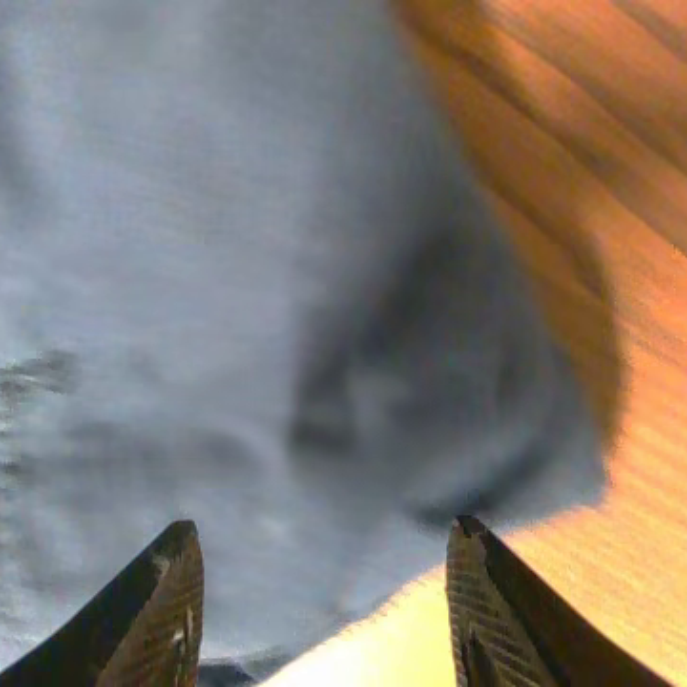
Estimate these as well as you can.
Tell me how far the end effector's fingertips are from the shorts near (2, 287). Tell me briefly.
About 13.0 centimetres.
